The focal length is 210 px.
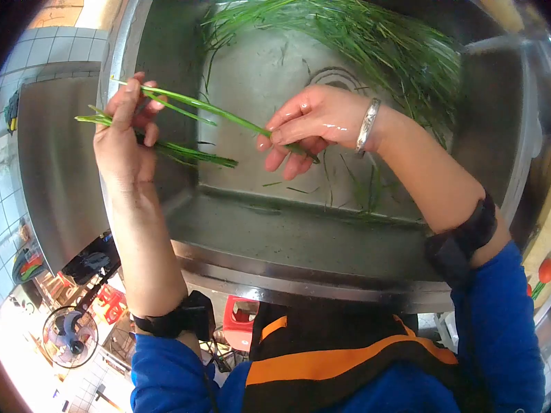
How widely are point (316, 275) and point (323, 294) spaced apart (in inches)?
1.22

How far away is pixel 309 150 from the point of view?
21.2 centimetres

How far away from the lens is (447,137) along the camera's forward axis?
27.0 cm

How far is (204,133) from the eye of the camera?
14.45 inches

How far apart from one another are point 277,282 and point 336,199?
0.625 ft

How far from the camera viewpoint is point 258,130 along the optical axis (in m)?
0.196

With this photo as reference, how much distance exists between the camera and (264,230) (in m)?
0.316

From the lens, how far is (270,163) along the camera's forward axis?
20.8 cm

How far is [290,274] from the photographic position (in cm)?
25.0

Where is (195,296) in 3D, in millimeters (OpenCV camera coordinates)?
(-100, 108, 229)

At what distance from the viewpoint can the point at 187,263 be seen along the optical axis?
0.888 ft

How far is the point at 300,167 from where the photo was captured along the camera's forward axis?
0.692ft

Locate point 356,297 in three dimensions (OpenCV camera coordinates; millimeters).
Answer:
(107, 121, 248)

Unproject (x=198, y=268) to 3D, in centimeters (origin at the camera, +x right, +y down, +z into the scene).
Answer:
(-10.7, 8.3, 26.9)
